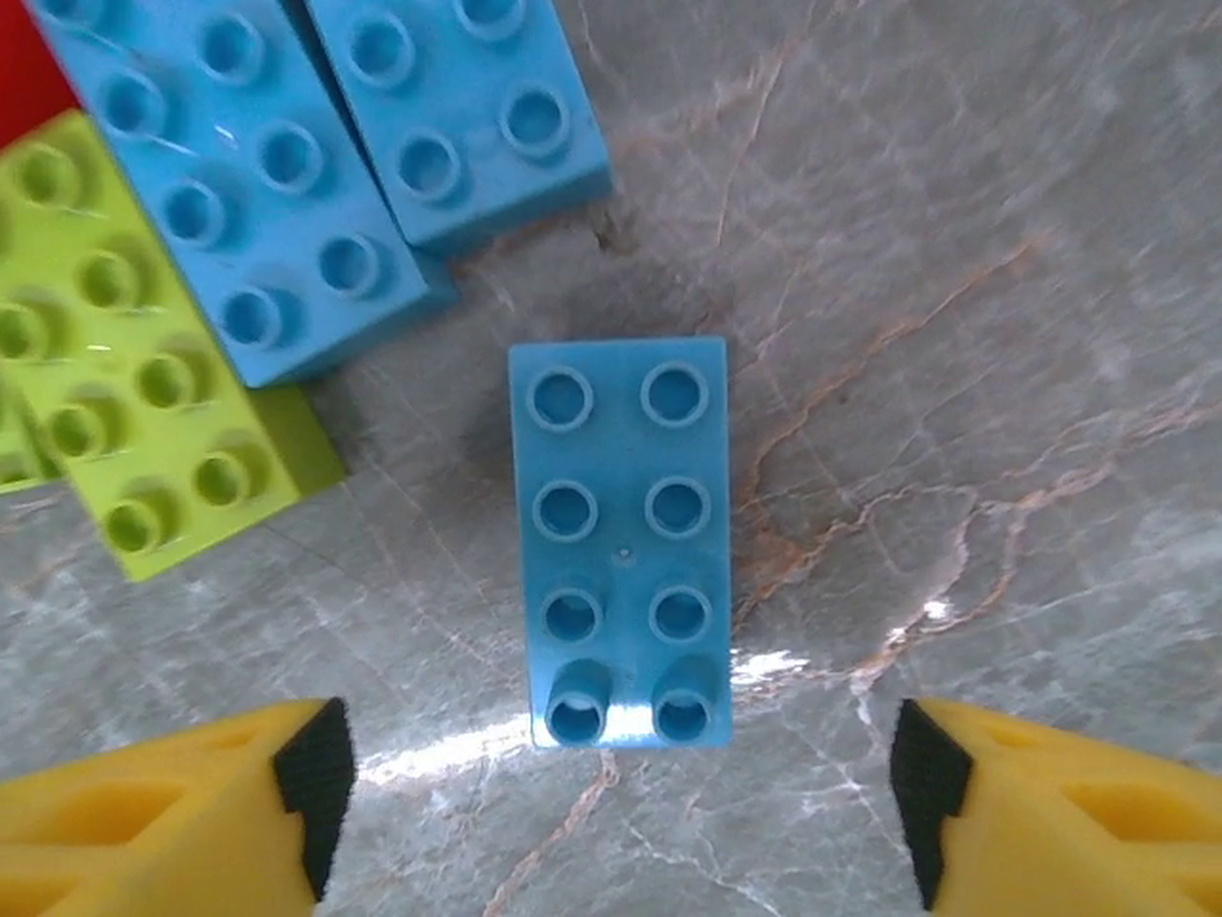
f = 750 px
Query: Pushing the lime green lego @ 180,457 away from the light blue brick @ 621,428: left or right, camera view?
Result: left
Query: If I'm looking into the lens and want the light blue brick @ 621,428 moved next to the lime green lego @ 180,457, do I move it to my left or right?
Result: right
